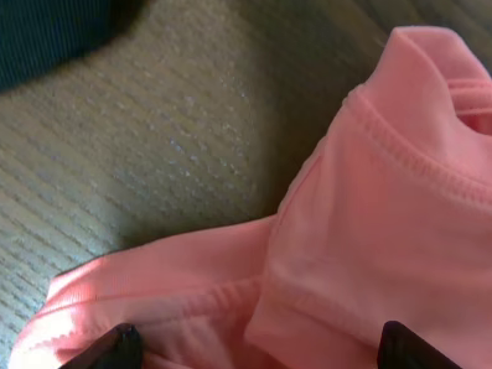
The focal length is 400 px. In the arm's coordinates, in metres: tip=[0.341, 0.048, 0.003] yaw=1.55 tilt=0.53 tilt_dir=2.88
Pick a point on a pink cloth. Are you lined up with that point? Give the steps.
Pink cloth: pixel (443, 230)
Where the gripper would land: (246, 339)
Gap right in the image ≈ 0.045 m
Gap up in the image ≈ 0.027 m
Image right, in the arm's axes = (cos(yaw), sin(yaw)) = (cos(1.55), sin(1.55)) = (0.021, 1.000)
Image up, in the arm's axes = (-sin(yaw), cos(yaw)) = (-1.000, 0.021)
Move = gap right * image right + gap up * image up = 0.045 * (0.021, 1.000) + 0.027 * (-1.000, 0.021) = (-0.026, 0.046) m
Target = tip + move = (0.341, 0.048) + (-0.026, 0.046) = (0.315, 0.094) m
Length of the move = sqrt((-0.026)^2 + 0.046^2) = 0.053 m
Lined up (within 0.02 m)? 0.053 >= 0.02, so no
